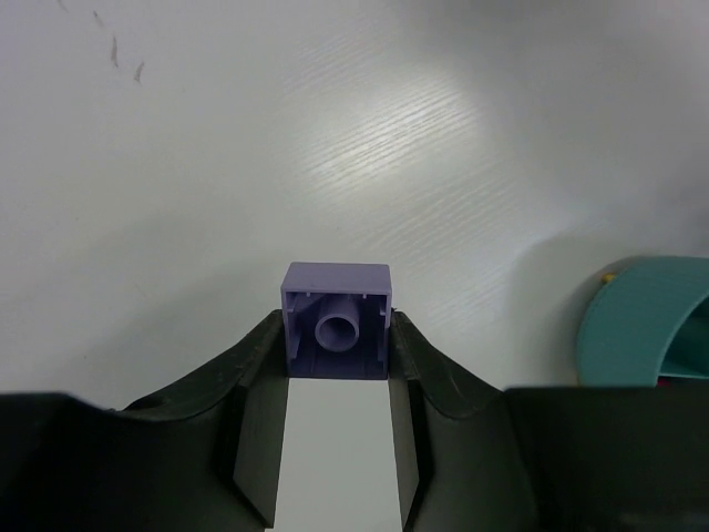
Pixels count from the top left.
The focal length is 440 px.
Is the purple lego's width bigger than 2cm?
Yep

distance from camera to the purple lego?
The purple lego sits about 12.3cm away.

